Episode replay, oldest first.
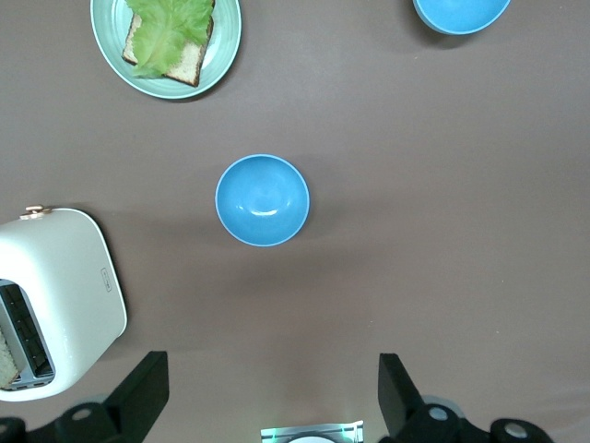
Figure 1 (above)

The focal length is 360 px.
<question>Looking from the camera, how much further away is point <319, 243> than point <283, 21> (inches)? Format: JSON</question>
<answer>{"result_in": 3.3}</answer>
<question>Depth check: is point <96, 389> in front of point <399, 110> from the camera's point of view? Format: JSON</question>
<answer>{"result": false}</answer>
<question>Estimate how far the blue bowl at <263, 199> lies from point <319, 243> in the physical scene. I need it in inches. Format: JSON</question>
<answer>{"result_in": 4.6}</answer>
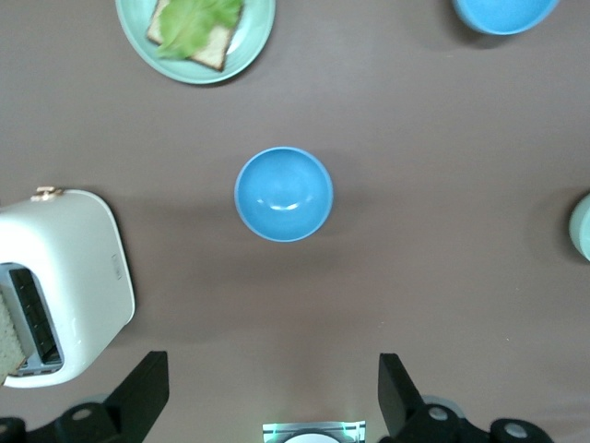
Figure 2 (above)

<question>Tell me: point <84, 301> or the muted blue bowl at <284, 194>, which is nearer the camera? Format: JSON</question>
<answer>{"result": "point <84, 301>"}</answer>
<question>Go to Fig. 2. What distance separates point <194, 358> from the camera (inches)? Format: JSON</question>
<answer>{"result_in": 24.5}</answer>
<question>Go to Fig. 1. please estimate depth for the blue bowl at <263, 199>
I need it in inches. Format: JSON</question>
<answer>{"result_in": 21.7}</answer>
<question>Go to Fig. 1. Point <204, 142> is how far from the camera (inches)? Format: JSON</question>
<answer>{"result_in": 21.1}</answer>
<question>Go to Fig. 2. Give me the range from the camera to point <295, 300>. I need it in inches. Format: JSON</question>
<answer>{"result_in": 23.5}</answer>
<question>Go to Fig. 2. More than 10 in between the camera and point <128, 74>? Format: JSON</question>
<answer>{"result": true}</answer>
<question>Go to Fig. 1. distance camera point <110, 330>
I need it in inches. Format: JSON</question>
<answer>{"result_in": 21.3}</answer>
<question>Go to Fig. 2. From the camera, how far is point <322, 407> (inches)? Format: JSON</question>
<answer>{"result_in": 26.0}</answer>
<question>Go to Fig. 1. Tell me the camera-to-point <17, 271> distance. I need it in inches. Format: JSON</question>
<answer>{"result_in": 15.9}</answer>
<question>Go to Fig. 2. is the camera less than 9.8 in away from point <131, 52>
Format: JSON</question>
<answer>{"result": false}</answer>
